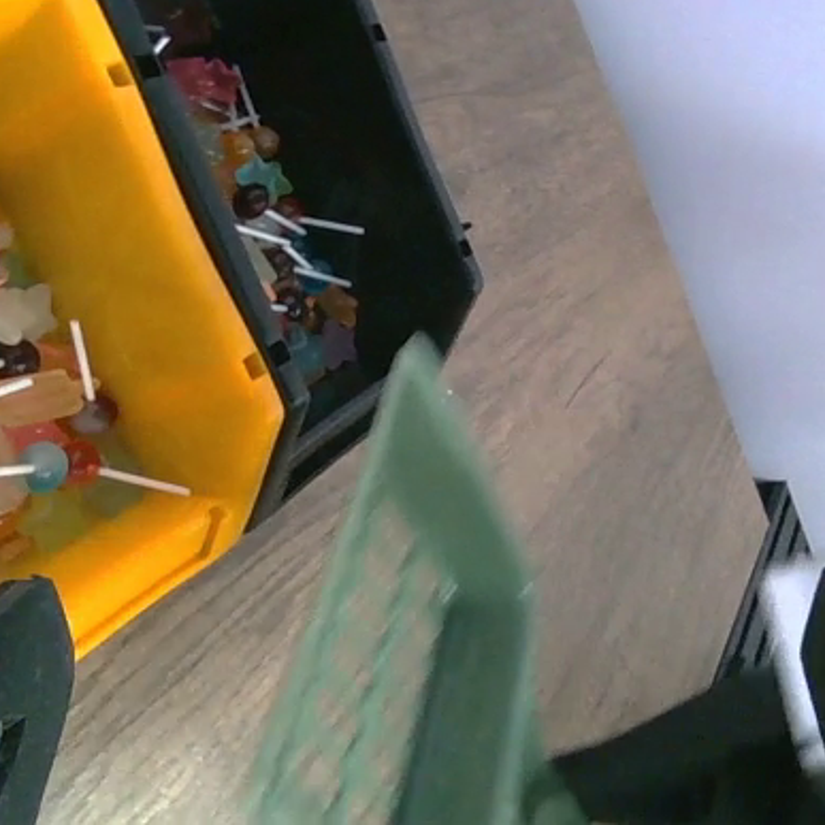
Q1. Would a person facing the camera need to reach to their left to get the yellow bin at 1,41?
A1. no

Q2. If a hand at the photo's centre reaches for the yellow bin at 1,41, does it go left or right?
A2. left

